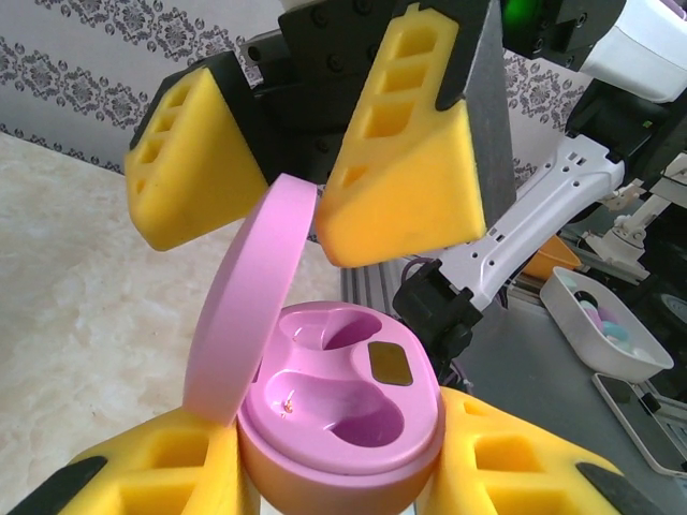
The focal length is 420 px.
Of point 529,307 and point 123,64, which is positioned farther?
point 529,307

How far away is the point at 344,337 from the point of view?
0.109m

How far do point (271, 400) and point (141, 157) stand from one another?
0.334ft

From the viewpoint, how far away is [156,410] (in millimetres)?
369

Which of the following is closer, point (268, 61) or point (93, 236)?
point (268, 61)

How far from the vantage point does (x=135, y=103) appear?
654 millimetres

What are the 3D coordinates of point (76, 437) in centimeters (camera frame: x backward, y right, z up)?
(-32.6, -20.3, -13.8)

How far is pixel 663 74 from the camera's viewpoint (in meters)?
0.324

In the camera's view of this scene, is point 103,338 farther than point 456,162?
Yes

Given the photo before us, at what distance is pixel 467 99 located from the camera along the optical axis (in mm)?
83

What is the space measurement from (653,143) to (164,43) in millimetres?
619

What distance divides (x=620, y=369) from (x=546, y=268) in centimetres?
27.3

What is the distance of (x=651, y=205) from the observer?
1197 millimetres

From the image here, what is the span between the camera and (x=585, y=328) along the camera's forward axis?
72.8cm

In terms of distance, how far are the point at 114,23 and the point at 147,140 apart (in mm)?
596

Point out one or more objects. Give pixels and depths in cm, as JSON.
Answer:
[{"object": "lid", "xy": [252, 302], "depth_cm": 6.5}, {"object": "charging case", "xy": [417, 420], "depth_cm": 7.5}]

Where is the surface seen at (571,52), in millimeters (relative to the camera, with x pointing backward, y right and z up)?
(-223, 125, 111)

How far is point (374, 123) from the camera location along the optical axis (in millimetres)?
95
